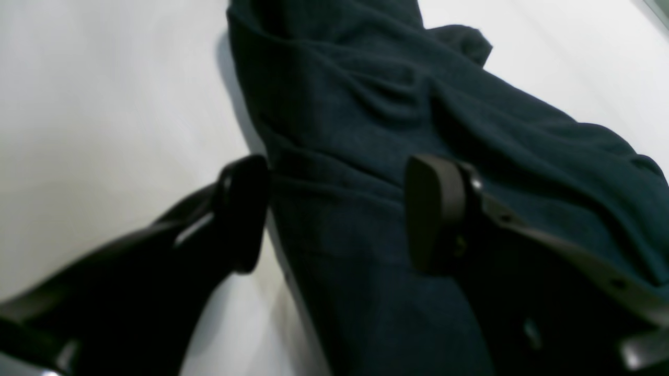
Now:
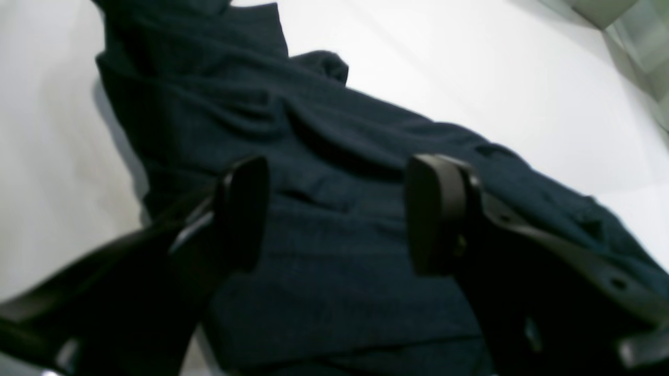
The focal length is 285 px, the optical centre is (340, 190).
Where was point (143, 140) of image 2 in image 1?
[273, 113]
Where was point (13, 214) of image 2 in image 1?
[131, 182]
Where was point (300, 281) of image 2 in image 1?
[435, 305]
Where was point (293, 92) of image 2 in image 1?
[432, 71]
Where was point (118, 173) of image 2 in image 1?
[240, 148]
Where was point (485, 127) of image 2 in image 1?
[633, 138]
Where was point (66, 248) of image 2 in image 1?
hidden
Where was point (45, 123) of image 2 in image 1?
[166, 80]
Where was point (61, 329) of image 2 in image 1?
on the gripper
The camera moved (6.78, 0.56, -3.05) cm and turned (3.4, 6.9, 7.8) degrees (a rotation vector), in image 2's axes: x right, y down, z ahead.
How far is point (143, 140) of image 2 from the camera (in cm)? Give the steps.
In image 1: (273, 113)
Lens distortion: small
Corrected for the turn = (273, 113) rotated by (-3.4, -6.9, -7.8) degrees = (228, 141)
Disparity in x = 228 - 143 = 85 px
Pixels from centre = 228 - 340 = -112 px
Depth = (focal length * move right - pixels from centre * move ahead) / disparity = (285 * 6.78 - (-112) * (-3.05)) / 85 = (1932.3 - 341.6) / 85 = 1590.7 / 85 = 18.7 cm
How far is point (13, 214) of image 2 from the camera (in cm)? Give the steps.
In image 1: (131, 182)
Lens distortion: too large to triangulate
Estimated depth: about 16.1 cm
